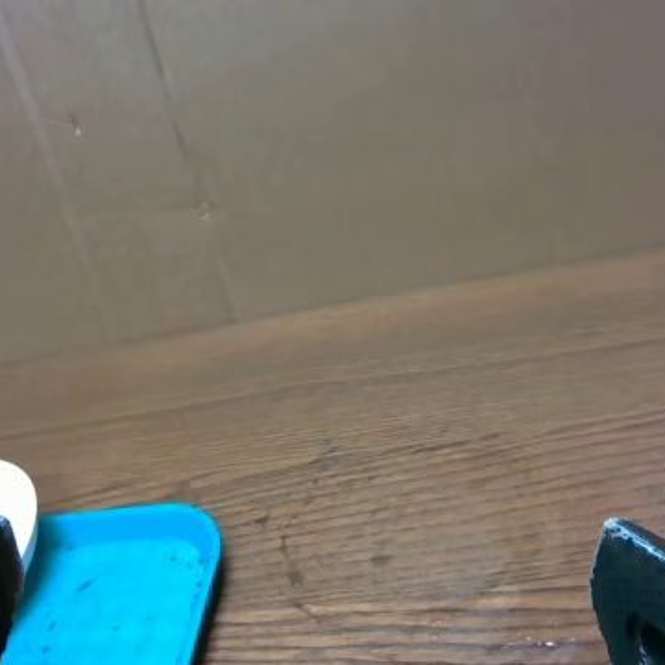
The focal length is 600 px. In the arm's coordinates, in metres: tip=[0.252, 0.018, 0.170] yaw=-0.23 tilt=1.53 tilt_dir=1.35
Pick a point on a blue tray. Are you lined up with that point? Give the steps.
Blue tray: pixel (126, 560)
Spot straight below the gripper: below the picture
Gap right in the picture ≈ -0.153 m
Gap up in the picture ≈ 0.191 m
Picture right, in the arm's axes = (cos(yaw), sin(yaw)) = (cos(-0.23), sin(-0.23)) = (0.974, -0.228)
Picture up, in the arm's axes = (-sin(yaw), cos(yaw)) = (0.228, 0.974)
Move = gap right × picture right + gap up × picture up = -0.153 × (0.974, -0.228) + 0.191 × (0.228, 0.974) = (-0.105, 0.221) m
Target = tip + move = (0.252, 0.018) + (-0.105, 0.221) = (0.147, 0.239) m
Distance to move = √((-0.105)² + 0.221²) = 0.245 m
Lined up (within 0.02 m)? 0.245 ≥ 0.02, so no
